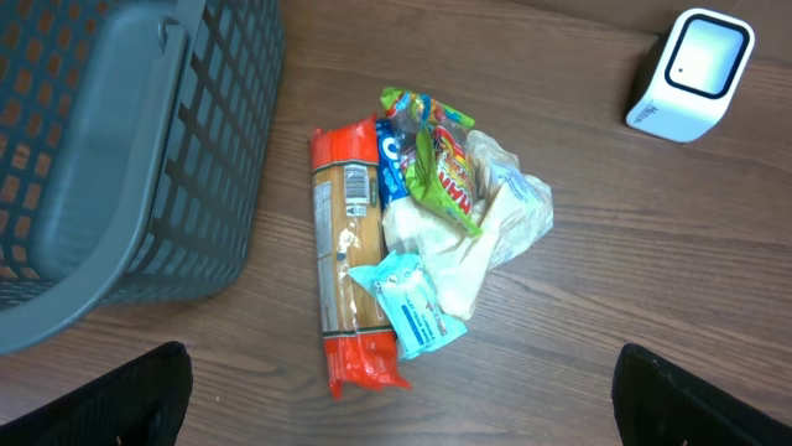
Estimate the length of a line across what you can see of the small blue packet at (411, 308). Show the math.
True span ≈ 10.3 cm
Edges: (383, 260), (435, 348)
Apparent span = √((435 - 383)² + (348 - 260)²) = 102 px
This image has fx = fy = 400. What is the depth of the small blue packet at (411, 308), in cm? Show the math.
Depth = focal length · true span / apparent span = 400 · 10.3 / 102 = 40.4 cm
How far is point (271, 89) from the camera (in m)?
0.451
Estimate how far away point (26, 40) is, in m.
0.427
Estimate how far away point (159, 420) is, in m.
0.077
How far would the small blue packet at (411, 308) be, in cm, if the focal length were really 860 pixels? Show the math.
Depth = focal length · true span / apparent span = 860 · 10.3 / 102 = 86.8 cm
